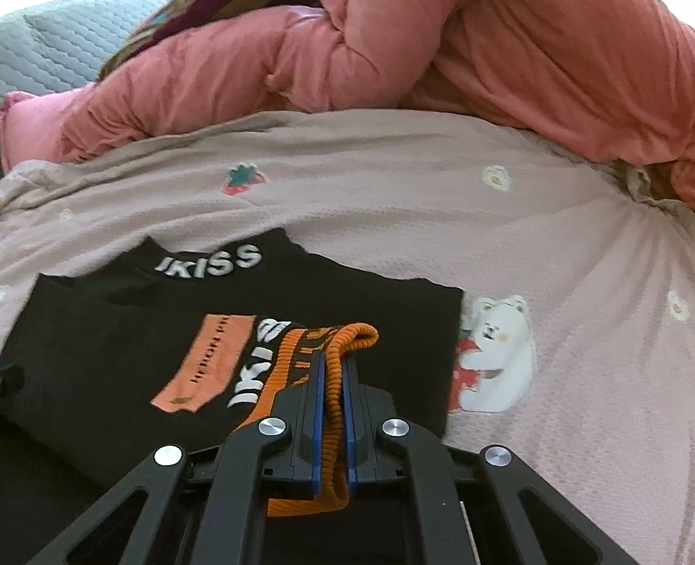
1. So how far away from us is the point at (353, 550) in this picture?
11.3 centimetres
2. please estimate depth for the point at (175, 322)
20.8 centimetres
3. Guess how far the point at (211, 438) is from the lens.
13.9 centimetres
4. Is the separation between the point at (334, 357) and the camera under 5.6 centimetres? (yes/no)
No
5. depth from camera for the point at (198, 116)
40.7 centimetres
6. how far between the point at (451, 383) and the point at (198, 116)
46.7 centimetres
